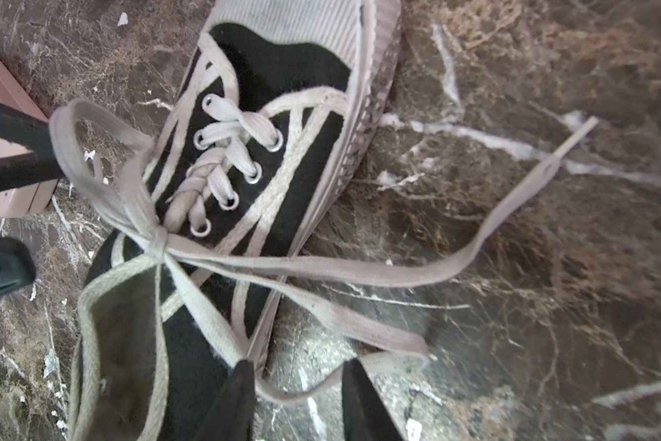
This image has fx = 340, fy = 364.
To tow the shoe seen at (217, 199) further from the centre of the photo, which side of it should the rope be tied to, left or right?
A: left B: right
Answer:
A
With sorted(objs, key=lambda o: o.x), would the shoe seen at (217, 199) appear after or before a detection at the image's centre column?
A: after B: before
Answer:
B
